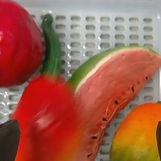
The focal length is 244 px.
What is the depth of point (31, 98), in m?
0.18
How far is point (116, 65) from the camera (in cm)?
22.4
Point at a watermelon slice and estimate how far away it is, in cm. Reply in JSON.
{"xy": [112, 92], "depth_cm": 22.8}
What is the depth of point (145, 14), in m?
0.27
